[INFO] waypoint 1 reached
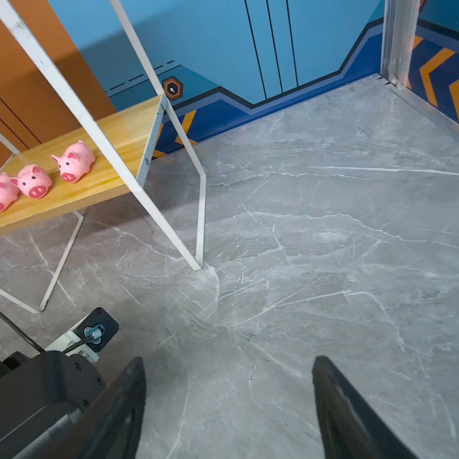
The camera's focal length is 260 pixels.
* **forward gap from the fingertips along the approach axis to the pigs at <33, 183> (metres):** 0.216
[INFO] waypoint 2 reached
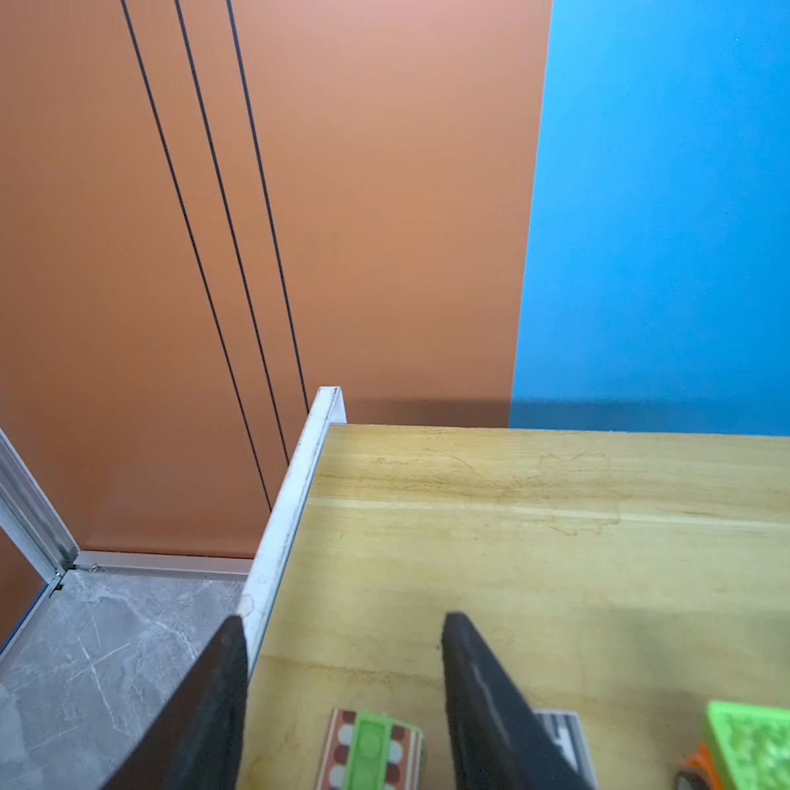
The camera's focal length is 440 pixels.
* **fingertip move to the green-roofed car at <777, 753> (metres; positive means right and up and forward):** (+0.101, -0.030, -0.007)
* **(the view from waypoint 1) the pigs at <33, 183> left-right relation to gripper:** left
